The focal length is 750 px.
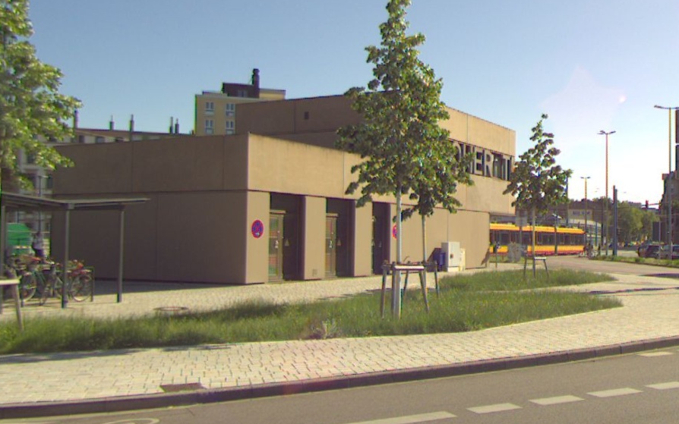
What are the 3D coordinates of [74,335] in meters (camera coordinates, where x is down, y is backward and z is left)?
(1.72, -11.72, 3.72)

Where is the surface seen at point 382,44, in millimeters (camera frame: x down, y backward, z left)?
(-2957, -13836, -813)

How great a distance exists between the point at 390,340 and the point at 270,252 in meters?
15.5

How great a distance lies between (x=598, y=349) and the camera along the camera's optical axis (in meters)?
9.50

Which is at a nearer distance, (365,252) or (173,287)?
(173,287)

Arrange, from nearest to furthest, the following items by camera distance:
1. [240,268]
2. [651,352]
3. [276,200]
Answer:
[651,352] → [240,268] → [276,200]

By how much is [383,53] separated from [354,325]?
4.72m

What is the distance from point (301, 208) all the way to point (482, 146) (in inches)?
605

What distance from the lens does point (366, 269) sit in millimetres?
29783

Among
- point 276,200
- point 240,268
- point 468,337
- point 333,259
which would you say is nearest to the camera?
point 468,337

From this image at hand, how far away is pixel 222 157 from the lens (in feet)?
80.9

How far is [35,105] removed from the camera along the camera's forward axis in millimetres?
13108

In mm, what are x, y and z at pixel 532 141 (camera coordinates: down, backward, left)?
(-2443, -26051, -6880)

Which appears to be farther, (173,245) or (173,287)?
(173,245)

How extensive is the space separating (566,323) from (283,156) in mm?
15422

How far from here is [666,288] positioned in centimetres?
2009

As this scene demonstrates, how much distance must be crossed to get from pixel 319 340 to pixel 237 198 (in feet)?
46.9

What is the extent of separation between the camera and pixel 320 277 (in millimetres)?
25302

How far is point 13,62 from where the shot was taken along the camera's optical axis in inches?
481

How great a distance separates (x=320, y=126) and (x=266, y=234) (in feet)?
32.8

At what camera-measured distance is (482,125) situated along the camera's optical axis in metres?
38.9

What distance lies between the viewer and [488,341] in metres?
9.69

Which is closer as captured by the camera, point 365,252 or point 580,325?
point 580,325
